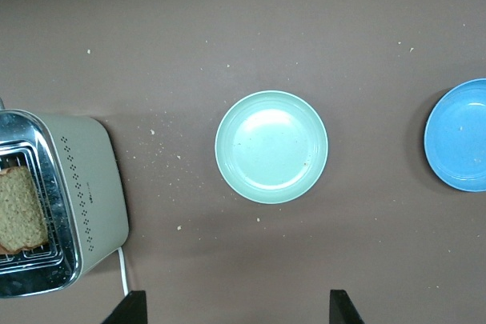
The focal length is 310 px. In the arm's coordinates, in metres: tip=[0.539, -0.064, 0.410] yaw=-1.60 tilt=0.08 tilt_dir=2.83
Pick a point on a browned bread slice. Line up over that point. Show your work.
Browned bread slice: at (24, 232)
Where the gripper would land: (258, 175)
Gap right in the image: about -0.306 m
Gap up in the image: about -0.043 m
Image right, in the arm's axes = (cos(yaw), sin(yaw)) = (cos(-1.60), sin(-1.60)) = (-0.029, -1.000)
Image up, in the arm's axes = (-sin(yaw), cos(yaw)) = (1.000, -0.029)
Move = gap right * image right + gap up * image up = -0.306 * (-0.029, -1.000) + (-0.043) * (1.000, -0.029) = (-0.034, 0.307) m
Target = tip + move = (0.539, -0.064) + (-0.034, 0.307) = (0.505, 0.243) m
Length of the move = sqrt((-0.034)^2 + 0.307^2) = 0.309 m
Already lined up (within 0.02 m)? 0.309 >= 0.02, so no
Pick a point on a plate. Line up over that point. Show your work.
Plate: at (271, 140)
Where the gripper would land: (258, 175)
Gap right in the image: about 0.024 m
Gap up in the image: about 0.063 m
Image right, in the arm's axes = (cos(yaw), sin(yaw)) = (cos(-1.60), sin(-1.60)) = (-0.029, -1.000)
Image up, in the arm's axes = (-sin(yaw), cos(yaw)) = (1.000, -0.029)
Move = gap right * image right + gap up * image up = 0.024 * (-0.029, -1.000) + 0.063 * (1.000, -0.029) = (0.062, -0.026) m
Target = tip + move = (0.539, -0.064) + (0.062, -0.026) = (0.601, -0.090) m
Length of the move = sqrt(0.062^2 + (-0.026)^2) = 0.067 m
Already lined up (within 0.02 m)? 0.067 >= 0.02, so no
